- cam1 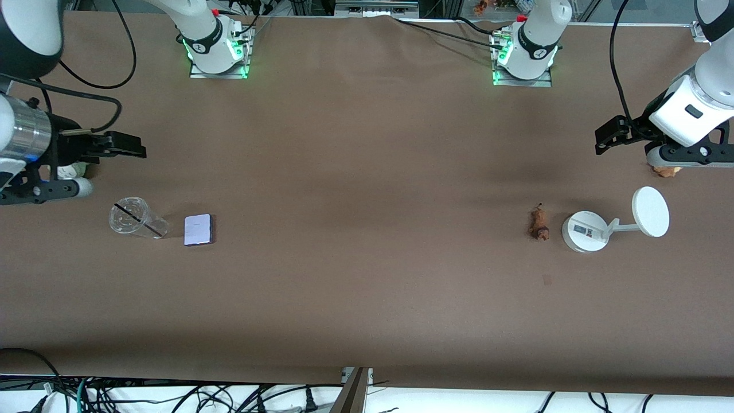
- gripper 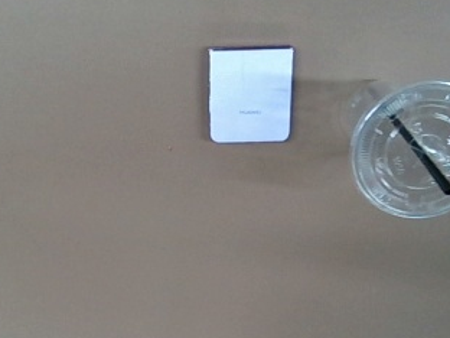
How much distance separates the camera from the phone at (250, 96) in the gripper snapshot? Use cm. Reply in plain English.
Roughly 51.0 cm.
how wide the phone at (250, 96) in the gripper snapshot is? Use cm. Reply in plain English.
Something like 7.7 cm.
